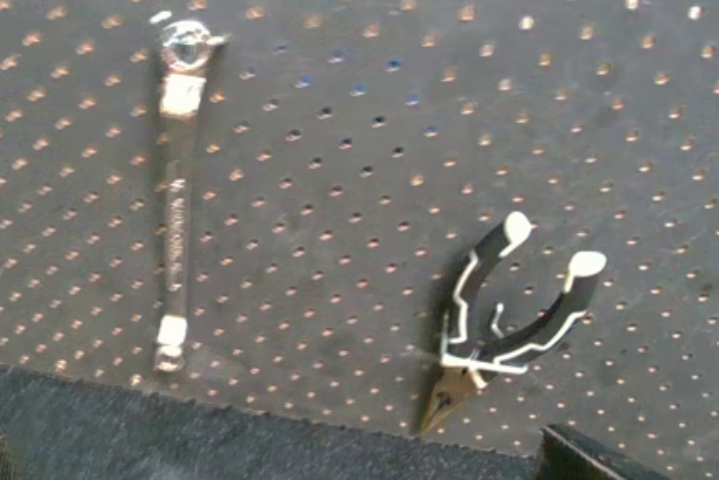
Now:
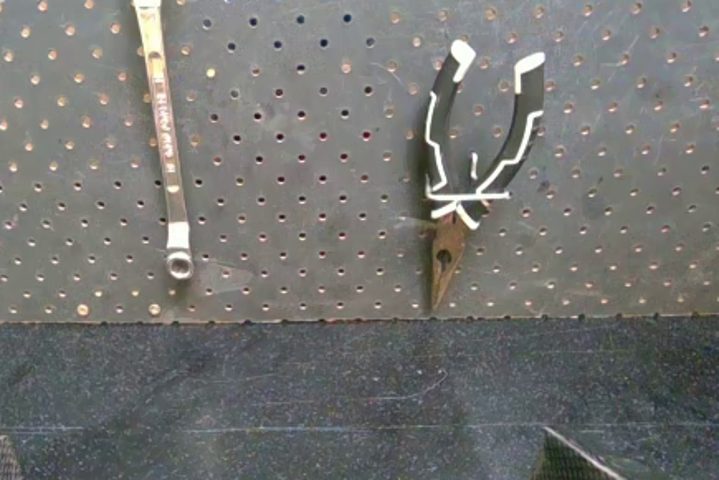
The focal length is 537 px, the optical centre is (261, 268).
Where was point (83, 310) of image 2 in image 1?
[62, 364]
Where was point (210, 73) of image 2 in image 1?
[235, 176]
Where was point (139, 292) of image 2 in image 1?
[122, 361]
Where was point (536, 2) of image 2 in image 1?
[606, 176]
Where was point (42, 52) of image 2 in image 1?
[53, 118]
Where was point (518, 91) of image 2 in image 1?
[566, 287]
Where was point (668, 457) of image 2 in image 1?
out of view
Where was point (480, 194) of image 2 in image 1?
[498, 365]
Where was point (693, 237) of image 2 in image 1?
[700, 418]
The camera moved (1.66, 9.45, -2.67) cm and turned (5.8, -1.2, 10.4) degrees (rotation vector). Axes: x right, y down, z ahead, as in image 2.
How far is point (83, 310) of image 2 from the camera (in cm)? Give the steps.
Same point in image 1: (62, 364)
Lens distortion: small
Corrected for the turn = (62, 364) rotated by (-5.8, 1.2, -10.4) degrees = (95, 455)
Parallax in y = 455 - 310 = 145 px
Pixels from centre = 455 - 268 = 187 px
Depth = (focal length · move down - pixels from centre · move ahead) / parallax = (537 · 9.45 - 187 · (-2.67)) / 145 = (5074.65 - (-499.29)) / 145 = 5573.94 / 145 = 38.4 cm
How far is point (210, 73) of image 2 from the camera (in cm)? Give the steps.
Same point in image 1: (235, 176)
Lens distortion: small
Corrected for the turn = (235, 176) rotated by (-5.8, 1.2, -10.4) degrees = (235, 236)
Parallax in y = 236 - 73 = 163 px
Pixels from centre = 236 - 268 = -32 px
Depth = (focal length · move down - pixels from centre · move ahead) / parallax = (537 · 9.45 - (-32) · (-2.67)) / 163 = (5074.65 - 85.44) / 163 = 4989.21 / 163 = 30.6 cm
